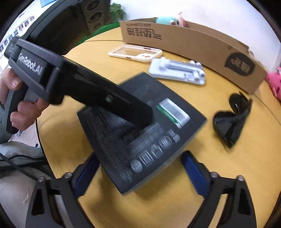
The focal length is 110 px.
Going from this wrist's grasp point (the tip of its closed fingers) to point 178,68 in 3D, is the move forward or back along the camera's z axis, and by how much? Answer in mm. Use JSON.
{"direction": "forward", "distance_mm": 39}

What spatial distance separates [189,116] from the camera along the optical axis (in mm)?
92

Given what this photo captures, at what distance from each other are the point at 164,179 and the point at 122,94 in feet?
0.296

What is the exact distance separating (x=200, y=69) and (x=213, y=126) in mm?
109

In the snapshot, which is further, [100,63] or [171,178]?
[100,63]

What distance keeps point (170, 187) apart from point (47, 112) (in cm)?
25.1

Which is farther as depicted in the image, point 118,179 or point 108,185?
point 108,185

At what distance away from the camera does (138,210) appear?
8.3 cm

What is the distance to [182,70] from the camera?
16.9cm

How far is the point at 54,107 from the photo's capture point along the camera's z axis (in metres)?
0.170

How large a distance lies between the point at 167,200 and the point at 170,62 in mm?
210

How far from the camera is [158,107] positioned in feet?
0.329

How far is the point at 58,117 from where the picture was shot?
154 mm

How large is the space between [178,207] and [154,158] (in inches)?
2.60

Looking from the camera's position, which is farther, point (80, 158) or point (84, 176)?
point (80, 158)

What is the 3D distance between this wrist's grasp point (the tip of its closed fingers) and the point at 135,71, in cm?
14.8

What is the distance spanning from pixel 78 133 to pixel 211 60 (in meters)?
0.299

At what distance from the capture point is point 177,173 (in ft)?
0.328

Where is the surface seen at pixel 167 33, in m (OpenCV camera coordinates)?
(0.069, -0.226, 0.202)

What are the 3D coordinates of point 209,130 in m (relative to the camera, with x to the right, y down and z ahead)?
(0.089, 0.010, 0.119)

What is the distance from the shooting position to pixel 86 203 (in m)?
0.086

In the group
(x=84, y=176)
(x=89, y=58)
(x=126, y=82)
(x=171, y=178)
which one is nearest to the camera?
(x=84, y=176)

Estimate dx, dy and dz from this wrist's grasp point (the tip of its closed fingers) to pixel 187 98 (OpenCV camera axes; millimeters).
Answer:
(67, -71, 17)

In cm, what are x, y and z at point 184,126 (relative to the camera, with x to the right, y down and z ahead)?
(3.8, 0.4, 8.9)

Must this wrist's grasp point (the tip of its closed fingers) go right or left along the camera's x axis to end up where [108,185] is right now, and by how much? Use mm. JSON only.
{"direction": "left", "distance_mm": 36}

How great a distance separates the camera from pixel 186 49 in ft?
0.669

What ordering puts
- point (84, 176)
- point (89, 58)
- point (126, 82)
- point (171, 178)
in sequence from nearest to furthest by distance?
point (84, 176), point (171, 178), point (126, 82), point (89, 58)
